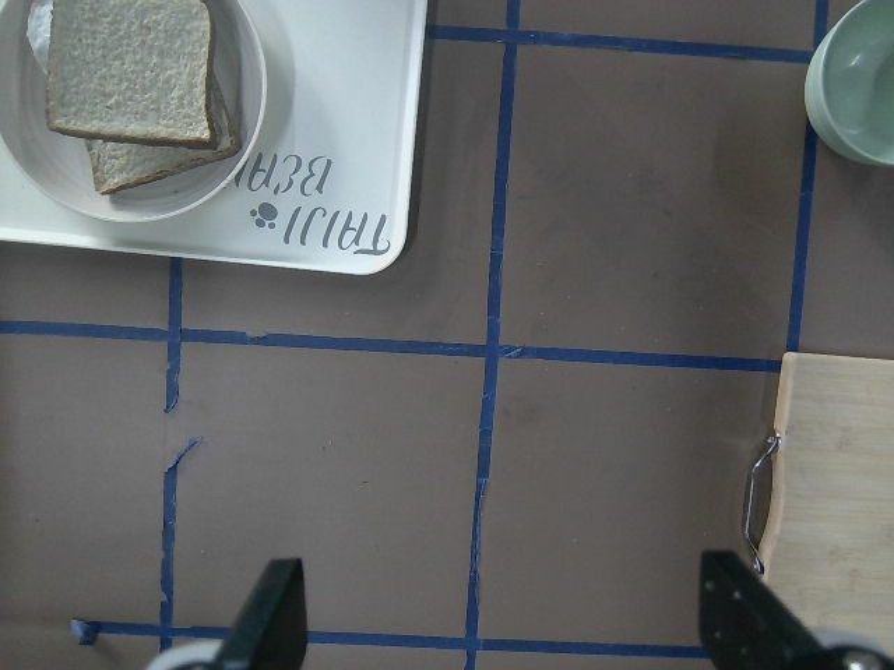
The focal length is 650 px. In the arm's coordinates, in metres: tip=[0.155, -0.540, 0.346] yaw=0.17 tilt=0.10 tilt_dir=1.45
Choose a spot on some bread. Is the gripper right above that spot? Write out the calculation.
Bread: pixel (129, 77)
Where the gripper would land: (454, 401)
Offset right in the picture ≈ -0.219 m
Offset up in the picture ≈ 0.235 m
Picture right, in the arm's axes = (cos(yaw), sin(yaw)) = (cos(0.17), sin(0.17)) = (0.986, 0.169)
Picture up, in the arm's axes = (-sin(yaw), cos(yaw)) = (-0.169, 0.986)
Move = offset right · picture right + offset up · picture up = -0.219 · (0.986, 0.169) + 0.235 · (-0.169, 0.986) = (-0.256, 0.195) m
New position = tip + move = (0.155, -0.540) + (-0.256, 0.195) = (-0.101, -0.345) m
Distance to move = √((-0.256)² + 0.195²) = 0.322 m
Lined up (within 0.02 m)? 0.322 ≥ 0.02, so no
